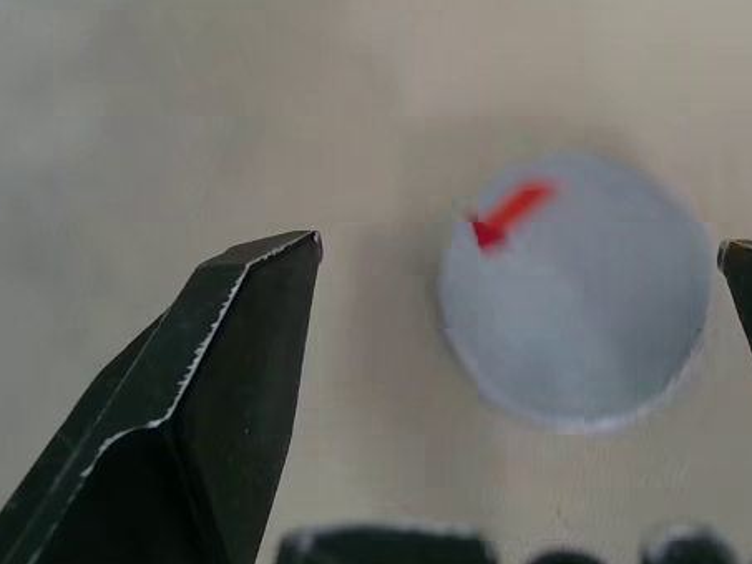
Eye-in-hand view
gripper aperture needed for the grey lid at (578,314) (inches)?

1.8 inches

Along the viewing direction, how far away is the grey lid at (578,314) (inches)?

4.5 inches

